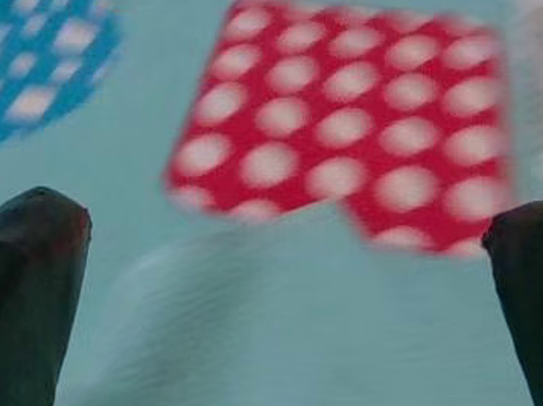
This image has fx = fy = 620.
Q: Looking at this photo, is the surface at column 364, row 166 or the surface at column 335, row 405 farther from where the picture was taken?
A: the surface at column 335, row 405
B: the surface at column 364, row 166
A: B
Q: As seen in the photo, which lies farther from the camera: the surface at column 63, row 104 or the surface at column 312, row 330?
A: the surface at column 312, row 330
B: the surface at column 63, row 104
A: B
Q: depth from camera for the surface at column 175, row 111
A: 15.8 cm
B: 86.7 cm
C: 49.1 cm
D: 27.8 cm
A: D
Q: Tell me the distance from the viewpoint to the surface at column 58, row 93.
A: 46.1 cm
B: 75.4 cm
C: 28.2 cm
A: C
